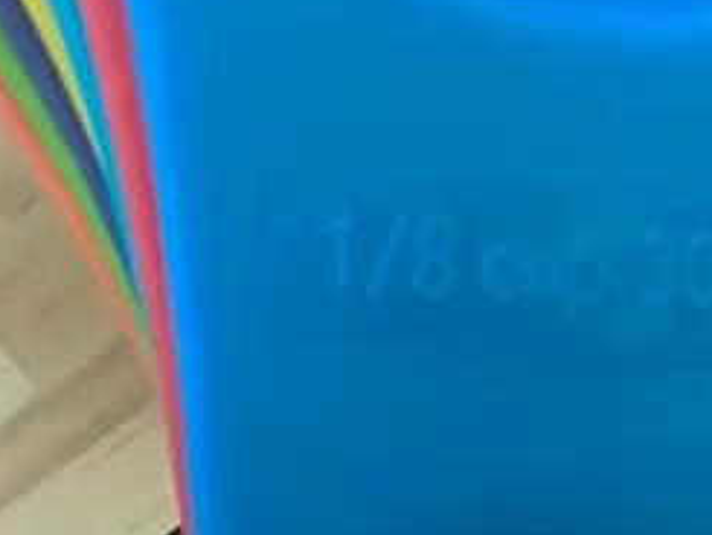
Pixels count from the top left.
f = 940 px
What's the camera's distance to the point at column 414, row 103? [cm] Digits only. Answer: 4.4
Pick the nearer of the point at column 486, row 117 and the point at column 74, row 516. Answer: point at column 486, row 117
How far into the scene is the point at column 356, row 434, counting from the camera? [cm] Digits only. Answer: 4.8
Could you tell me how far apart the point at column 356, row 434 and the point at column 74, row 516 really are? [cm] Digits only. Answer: 10.2
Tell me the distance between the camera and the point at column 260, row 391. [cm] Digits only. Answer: 4.7
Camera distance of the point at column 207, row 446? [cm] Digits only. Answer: 4.8
